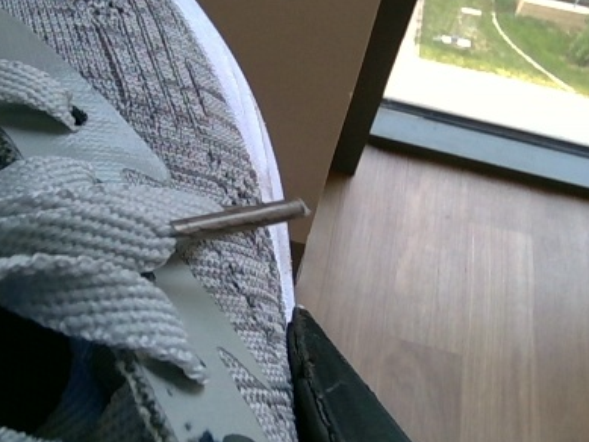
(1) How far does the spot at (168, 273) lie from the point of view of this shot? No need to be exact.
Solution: about 7 centimetres
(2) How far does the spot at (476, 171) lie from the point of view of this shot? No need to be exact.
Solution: about 93 centimetres
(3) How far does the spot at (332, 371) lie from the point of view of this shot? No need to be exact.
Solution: about 8 centimetres
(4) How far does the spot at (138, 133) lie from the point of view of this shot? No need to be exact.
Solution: about 9 centimetres
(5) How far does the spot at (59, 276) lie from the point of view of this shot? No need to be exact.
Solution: about 6 centimetres
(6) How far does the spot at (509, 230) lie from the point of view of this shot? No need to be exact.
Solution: about 88 centimetres
